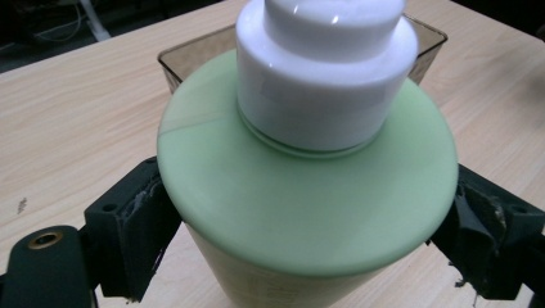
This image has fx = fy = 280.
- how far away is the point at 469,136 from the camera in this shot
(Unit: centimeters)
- Approximately 31.3 centimeters.
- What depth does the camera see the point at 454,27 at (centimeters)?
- Approximately 44.9 centimeters.
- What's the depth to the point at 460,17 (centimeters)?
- Approximately 47.1 centimeters.
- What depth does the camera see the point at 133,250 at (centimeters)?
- Approximately 6.7 centimeters.
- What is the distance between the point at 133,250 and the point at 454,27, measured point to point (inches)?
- Approximately 21.8 inches.
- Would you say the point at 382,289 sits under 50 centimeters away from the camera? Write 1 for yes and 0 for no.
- 1
